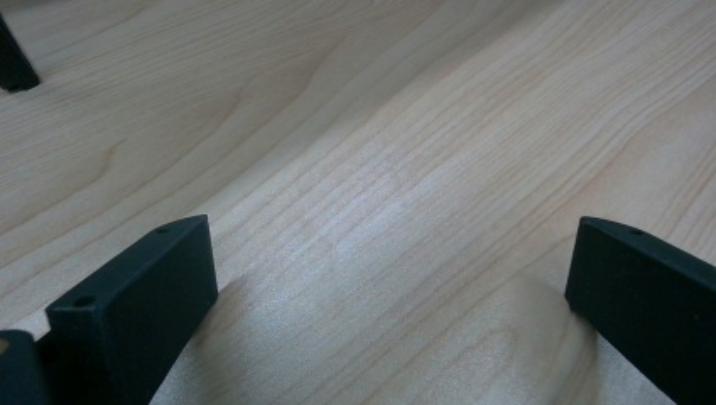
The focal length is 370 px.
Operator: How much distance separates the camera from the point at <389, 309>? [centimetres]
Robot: 10.8 centimetres
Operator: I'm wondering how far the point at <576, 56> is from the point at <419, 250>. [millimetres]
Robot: 144 millimetres
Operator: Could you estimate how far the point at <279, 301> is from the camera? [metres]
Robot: 0.110 metres
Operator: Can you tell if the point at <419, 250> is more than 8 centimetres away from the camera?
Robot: Yes
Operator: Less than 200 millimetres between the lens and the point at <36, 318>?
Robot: Yes
